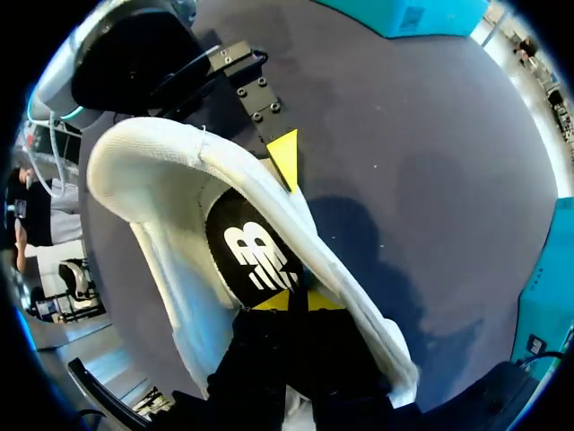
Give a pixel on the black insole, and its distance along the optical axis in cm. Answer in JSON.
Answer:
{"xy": [251, 256], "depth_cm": 11.3}

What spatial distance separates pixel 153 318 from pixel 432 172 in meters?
0.353

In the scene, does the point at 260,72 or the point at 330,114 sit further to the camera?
the point at 330,114

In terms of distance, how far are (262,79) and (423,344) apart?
0.266 meters

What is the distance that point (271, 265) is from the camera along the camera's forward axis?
0.113 meters

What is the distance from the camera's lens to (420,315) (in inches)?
5.28

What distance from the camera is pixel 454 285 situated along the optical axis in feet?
0.426

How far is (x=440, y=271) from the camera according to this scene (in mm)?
132

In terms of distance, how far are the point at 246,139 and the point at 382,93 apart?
13.5 centimetres

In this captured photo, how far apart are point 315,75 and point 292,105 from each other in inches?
1.71

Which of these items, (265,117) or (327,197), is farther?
(327,197)

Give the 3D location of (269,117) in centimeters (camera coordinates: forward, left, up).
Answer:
(9.8, 1.8, 6.1)

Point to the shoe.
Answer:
(170,165)

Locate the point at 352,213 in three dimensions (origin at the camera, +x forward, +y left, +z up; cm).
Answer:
(14.2, -4.0, 0.6)

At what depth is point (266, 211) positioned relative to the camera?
6.4 cm

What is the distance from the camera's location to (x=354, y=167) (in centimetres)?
14.1

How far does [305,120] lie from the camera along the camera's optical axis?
0.145m

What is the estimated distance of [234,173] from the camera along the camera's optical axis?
59mm
